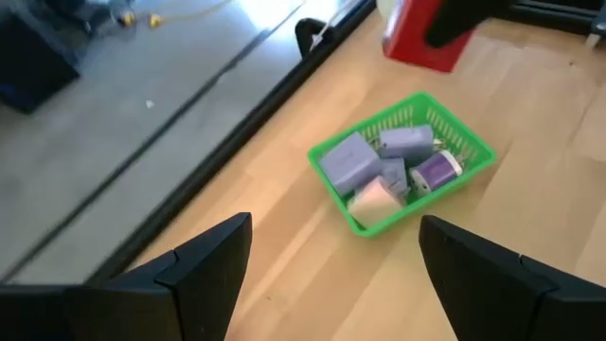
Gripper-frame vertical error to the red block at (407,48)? Shift 6.3 centimeters up.
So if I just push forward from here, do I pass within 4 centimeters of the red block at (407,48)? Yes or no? no
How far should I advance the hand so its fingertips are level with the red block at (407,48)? 10.3 centimeters in the pointing direction.
